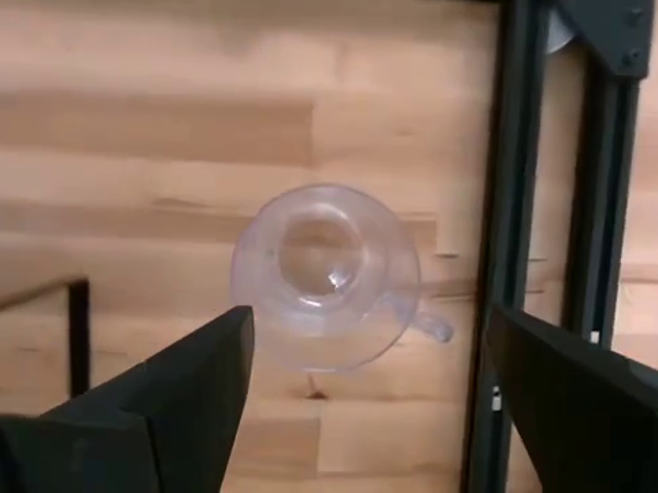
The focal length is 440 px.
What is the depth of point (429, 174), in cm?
25.7
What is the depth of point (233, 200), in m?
0.247
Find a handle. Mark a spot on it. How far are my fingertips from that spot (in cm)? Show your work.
Where the fingertips would meet: at (377, 322), depth: about 10.9 cm
Handle: at (427, 322), depth: about 26.5 cm
Forward = object depth - fingertip depth = 26.5 - 10.9 = 15.6 cm
Right of the fingertips: about 4.4 cm
Down from the fingertips: about 2.7 cm
Total distance = sqrt(forward^2 + right^2 + down^2) = sqrt(15.6^2 + 4.4^2 + 2.7^2) = 16.4 cm
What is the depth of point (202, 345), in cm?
7.9
